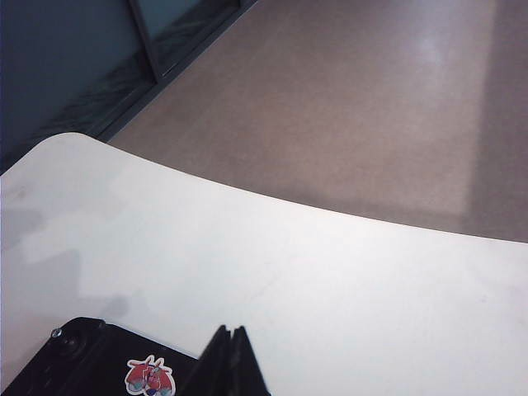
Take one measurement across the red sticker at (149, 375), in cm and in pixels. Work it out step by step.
Physical size ≈ 3.8 cm
Endpoints: (126, 375), (172, 375)
Size in pixels = 172 - 126 = 46 px
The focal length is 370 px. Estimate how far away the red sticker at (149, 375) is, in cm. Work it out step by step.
Distance = focal length * physical size / size in pixels = 370 * 3.8 / 46 = 30.6 cm
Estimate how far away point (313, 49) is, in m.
2.17
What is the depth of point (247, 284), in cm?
39.7
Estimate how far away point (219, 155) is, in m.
1.64
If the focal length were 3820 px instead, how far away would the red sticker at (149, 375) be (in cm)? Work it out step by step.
Distance = focal length * physical size / size in pixels = 3820 * 3.8 / 46 = 315.6 cm
